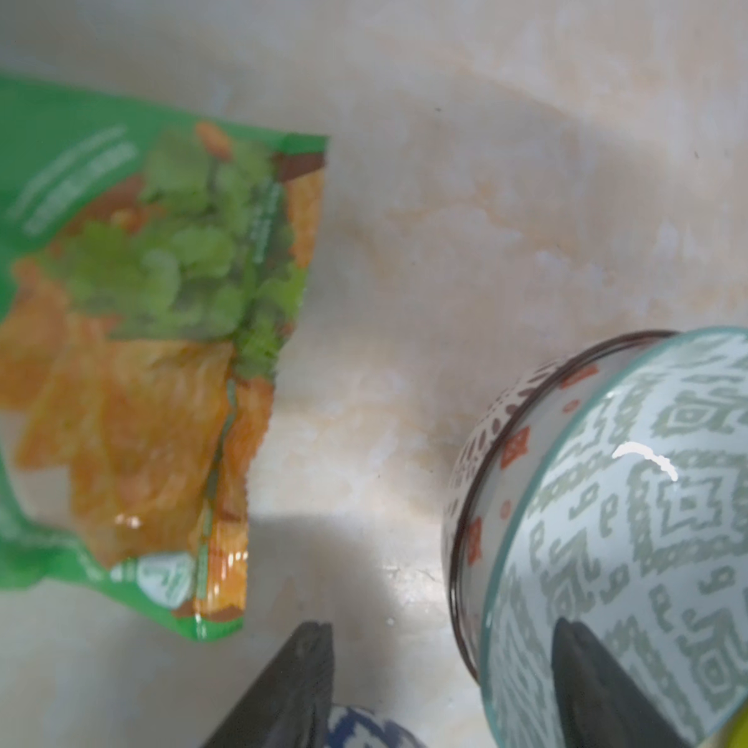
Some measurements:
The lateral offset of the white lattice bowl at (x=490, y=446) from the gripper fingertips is 1.5 cm right.
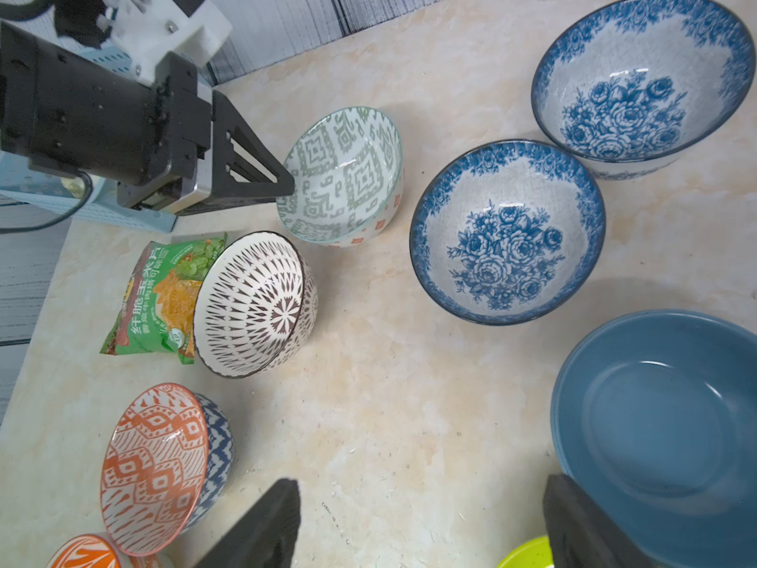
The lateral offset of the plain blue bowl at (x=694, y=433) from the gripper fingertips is 15.7 cm right.
